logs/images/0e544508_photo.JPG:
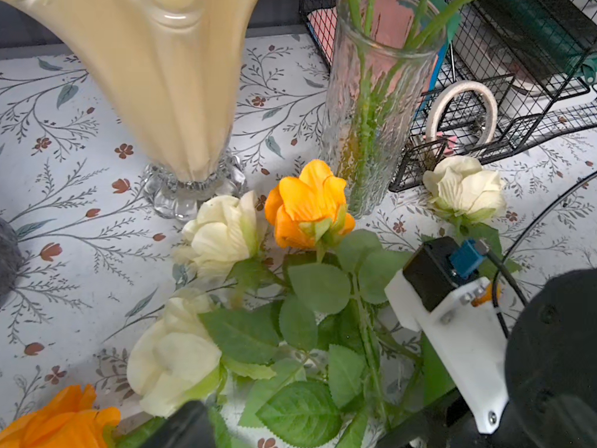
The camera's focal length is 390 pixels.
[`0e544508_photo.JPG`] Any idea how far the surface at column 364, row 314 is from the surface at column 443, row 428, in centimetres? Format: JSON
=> {"answer_cm": 14.5}
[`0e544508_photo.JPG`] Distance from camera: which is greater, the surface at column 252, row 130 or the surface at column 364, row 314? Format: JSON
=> {"answer": "surface at column 252, row 130"}
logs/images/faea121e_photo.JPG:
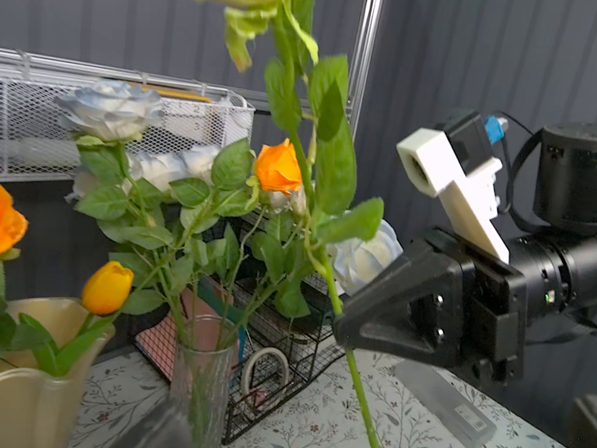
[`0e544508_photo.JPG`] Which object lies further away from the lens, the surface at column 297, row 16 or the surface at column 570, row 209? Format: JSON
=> {"answer": "surface at column 297, row 16"}
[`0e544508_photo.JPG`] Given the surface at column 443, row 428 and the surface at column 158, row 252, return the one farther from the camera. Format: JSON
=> {"answer": "surface at column 158, row 252"}
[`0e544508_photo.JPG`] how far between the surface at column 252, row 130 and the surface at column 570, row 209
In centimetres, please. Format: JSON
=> {"answer_cm": 38.1}
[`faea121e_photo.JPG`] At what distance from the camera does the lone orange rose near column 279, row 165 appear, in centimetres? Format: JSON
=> {"answer_cm": 46.8}
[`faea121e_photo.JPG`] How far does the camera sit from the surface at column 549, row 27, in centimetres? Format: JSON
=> {"answer_cm": 63.8}
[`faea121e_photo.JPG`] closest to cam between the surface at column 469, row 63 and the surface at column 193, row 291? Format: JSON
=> {"answer": "surface at column 193, row 291"}
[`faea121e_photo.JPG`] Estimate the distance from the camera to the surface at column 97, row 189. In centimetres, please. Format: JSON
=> {"answer_cm": 43.2}
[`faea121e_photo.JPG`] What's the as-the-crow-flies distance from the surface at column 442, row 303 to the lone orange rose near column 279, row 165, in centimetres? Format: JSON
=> {"answer_cm": 29.0}
